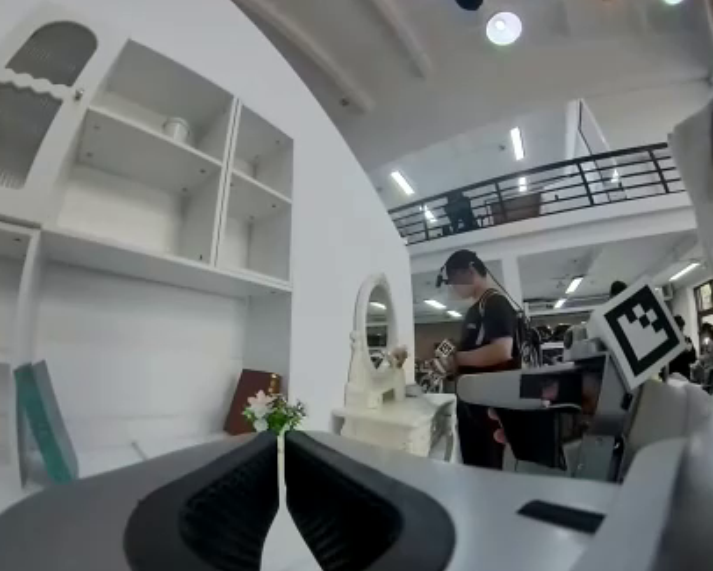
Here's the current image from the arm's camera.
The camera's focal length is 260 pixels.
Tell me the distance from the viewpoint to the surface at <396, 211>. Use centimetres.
Looks like 510 cm.
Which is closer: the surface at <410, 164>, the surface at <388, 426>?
the surface at <388, 426>
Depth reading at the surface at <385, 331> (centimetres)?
Its depth is about 200 cm.
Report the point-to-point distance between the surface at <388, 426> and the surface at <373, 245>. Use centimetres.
Somewhere around 126 cm.
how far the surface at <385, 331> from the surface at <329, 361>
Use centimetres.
The distance is about 73 cm.
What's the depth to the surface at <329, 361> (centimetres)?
Close to 136 cm.
